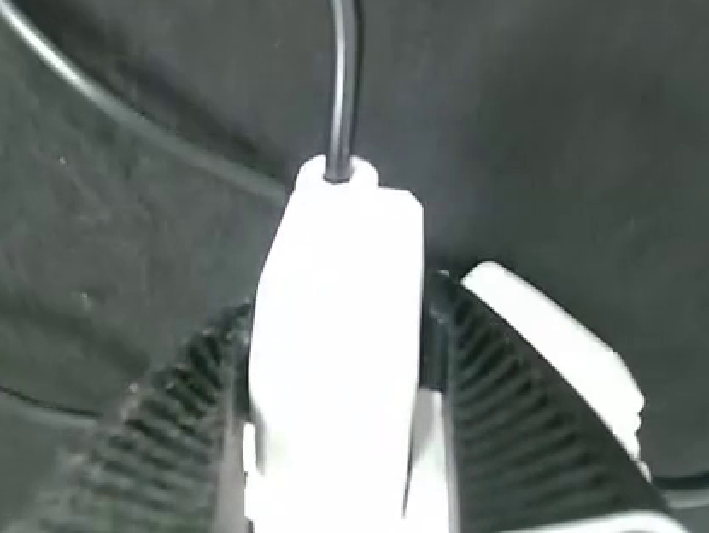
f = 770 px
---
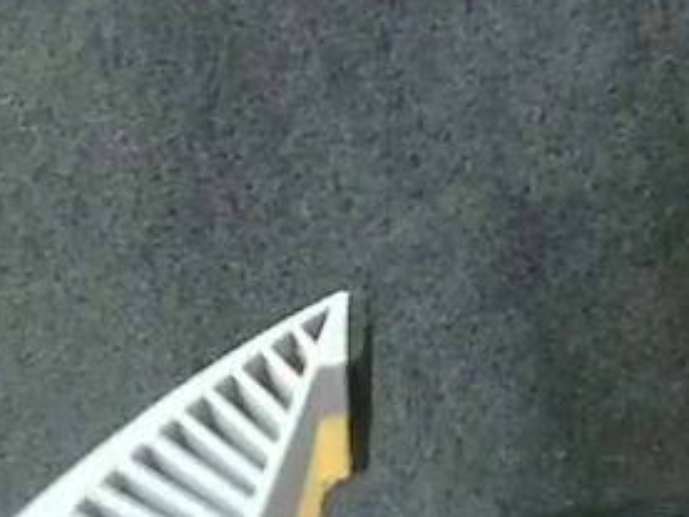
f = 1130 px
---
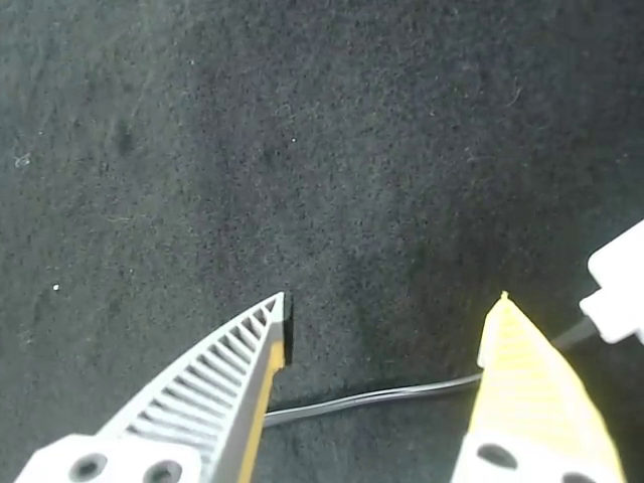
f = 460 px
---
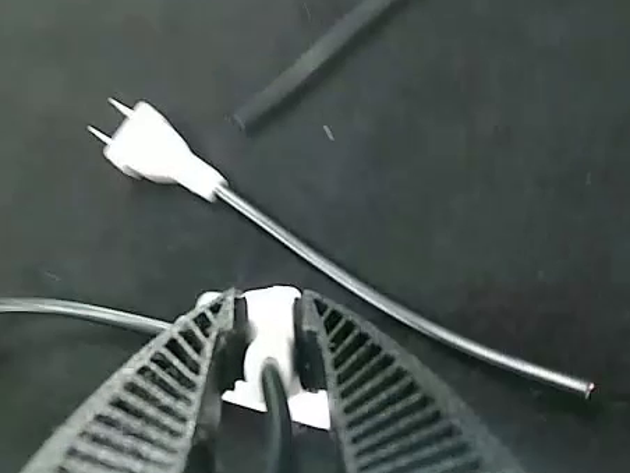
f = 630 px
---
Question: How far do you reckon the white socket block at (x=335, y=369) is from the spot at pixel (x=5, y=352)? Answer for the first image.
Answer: Approximately 11.1cm.

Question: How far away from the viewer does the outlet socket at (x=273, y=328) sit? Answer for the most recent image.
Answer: Approximately 12.9cm.

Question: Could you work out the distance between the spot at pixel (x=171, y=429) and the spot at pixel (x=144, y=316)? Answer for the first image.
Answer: 9.1cm

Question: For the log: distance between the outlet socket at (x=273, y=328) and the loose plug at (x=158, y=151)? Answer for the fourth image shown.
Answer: 11.0cm or so.

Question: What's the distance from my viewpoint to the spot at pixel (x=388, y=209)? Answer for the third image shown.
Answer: Looks like 14.3cm.

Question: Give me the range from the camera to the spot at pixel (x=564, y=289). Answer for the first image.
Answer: The depth is 18.5cm.

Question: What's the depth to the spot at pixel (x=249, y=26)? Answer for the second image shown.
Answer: Maybe 15.6cm.

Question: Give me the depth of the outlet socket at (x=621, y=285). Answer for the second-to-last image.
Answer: 11.3cm or so.

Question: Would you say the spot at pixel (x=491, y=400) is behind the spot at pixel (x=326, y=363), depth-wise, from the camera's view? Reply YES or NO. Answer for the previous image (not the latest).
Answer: NO.

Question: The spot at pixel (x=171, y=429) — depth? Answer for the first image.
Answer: The camera is 9.9cm from the spot at pixel (x=171, y=429).

